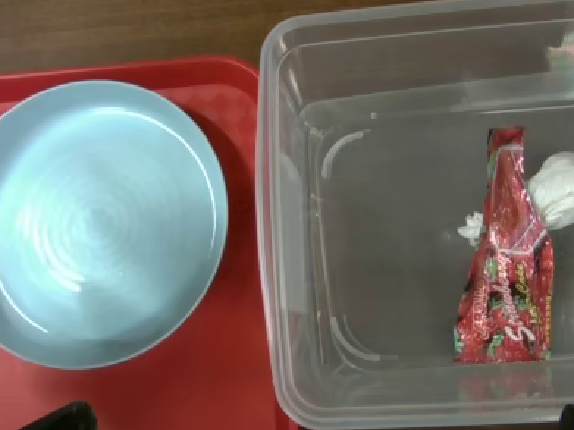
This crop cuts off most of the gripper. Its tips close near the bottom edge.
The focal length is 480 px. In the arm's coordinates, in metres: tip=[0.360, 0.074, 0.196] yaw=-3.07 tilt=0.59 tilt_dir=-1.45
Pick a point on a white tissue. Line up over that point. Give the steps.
White tissue: pixel (567, 185)
Where the gripper would land: (338, 359)
Gap right in the image ~ 0.129 m
Gap up in the image ~ 0.099 m
Image right, in the arm's axes = (cos(yaw), sin(yaw)) = (cos(-3.07), sin(-3.07)) = (-0.997, -0.072)
Image up, in the arm's axes = (-sin(yaw), cos(yaw)) = (0.072, -0.997)
Move = gap right * image right + gap up * image up = 0.129 * (-0.997, -0.072) + 0.099 * (0.072, -0.997) = (-0.121, -0.108) m
New position = tip + move = (0.360, 0.074) + (-0.121, -0.108) = (0.239, -0.034) m
Distance to move = sqrt((-0.121)**2 + (-0.108)**2) = 0.162 m
Lined up to begin with (within 0.02 m)? 0.162 >= 0.02, so no
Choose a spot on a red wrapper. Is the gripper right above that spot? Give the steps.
Red wrapper: pixel (504, 316)
Where the gripper would land: (338, 359)
Gap right in the image ~ 0.094 m
Gap up in the image ~ 0.026 m
Image right, in the arm's axes = (cos(yaw), sin(yaw)) = (cos(-3.07), sin(-3.07)) = (-0.997, -0.072)
Image up, in the arm's axes = (-sin(yaw), cos(yaw)) = (0.072, -0.997)
Move = gap right * image right + gap up * image up = 0.094 * (-0.997, -0.072) + 0.026 * (0.072, -0.997) = (-0.092, -0.033) m
New position = tip + move = (0.360, 0.074) + (-0.092, -0.033) = (0.268, 0.041) m
Distance to move = sqrt((-0.092)**2 + (-0.033)**2) = 0.098 m
Lined up (within 0.02 m)? 0.098 >= 0.02, so no
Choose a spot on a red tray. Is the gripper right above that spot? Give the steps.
Red tray: pixel (194, 426)
Where the gripper would land: (338, 359)
Gap right in the image ~ -0.089 m
Gap up in the image ~ -0.042 m
Image right, in the arm's axes = (cos(yaw), sin(yaw)) = (cos(-3.07), sin(-3.07)) = (-0.997, -0.072)
Image up, in the arm's axes = (-sin(yaw), cos(yaw)) = (0.072, -0.997)
Move = gap right * image right + gap up * image up = -0.089 * (-0.997, -0.072) + (-0.042) * (0.072, -0.997) = (0.086, 0.048) m
New position = tip + move = (0.360, 0.074) + (0.086, 0.048) = (0.446, 0.122) m
Distance to move = sqrt(0.086**2 + 0.048**2) = 0.098 m
Lined up (within 0.02 m)? 0.098 >= 0.02, so no
